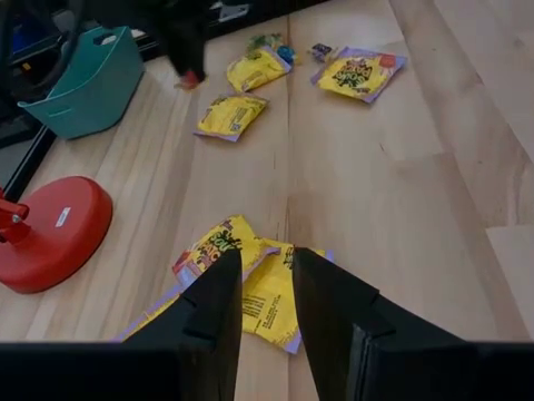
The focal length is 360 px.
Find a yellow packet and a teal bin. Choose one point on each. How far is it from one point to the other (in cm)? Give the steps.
Yellow packet: pixel (260, 67), depth ≈ 47.5 cm
Teal bin: pixel (85, 105), depth ≈ 50.0 cm
Difference in the image plane ≈ 24.6 cm
Depth difference = 50.0 - 47.5 = 2.5 cm
Distance = sqrt(difference in the image plane^2 + depth difference^2) = sqrt(24.6^2 + 2.5^2) = 24.7 cm
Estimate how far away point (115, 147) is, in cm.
49.9
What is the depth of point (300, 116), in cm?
39.6
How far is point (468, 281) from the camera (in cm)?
23.2
